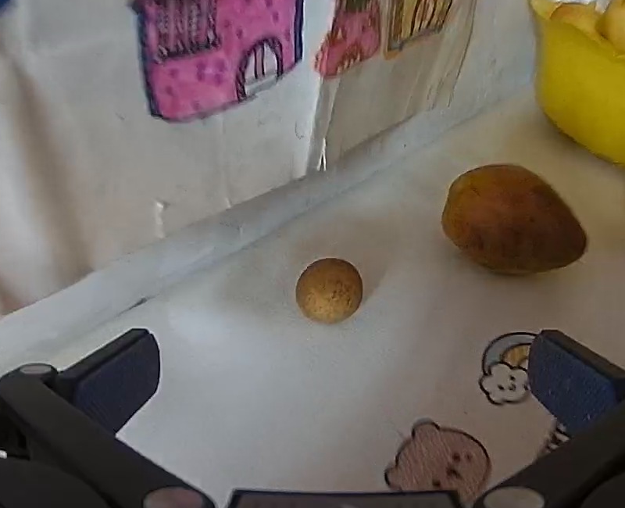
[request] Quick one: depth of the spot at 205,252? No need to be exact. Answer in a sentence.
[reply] The spot at 205,252 has a depth from the camera of 0.24 m.
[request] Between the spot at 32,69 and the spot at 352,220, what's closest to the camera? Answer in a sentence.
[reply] For the spot at 32,69 versus the spot at 352,220, closer to the camera is the spot at 32,69.
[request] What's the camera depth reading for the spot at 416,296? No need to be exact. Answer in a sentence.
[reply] The estimated depth of the spot at 416,296 from the camera is 0.26 m.
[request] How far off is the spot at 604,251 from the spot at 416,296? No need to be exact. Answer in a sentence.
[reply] A string stretched from the spot at 416,296 to the spot at 604,251 would measure 0.13 m.
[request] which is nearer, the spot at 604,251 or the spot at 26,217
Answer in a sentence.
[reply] When the spot at 604,251 and the spot at 26,217 are compared by distance to the camera, the closer is the spot at 26,217.
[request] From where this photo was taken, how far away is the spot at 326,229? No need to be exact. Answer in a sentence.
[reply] The spot at 326,229 is at a depth of 0.28 m.
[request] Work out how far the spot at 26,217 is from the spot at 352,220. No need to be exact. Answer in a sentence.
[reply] Measured point to point, the spot at 26,217 and the spot at 352,220 are 0.18 m apart.
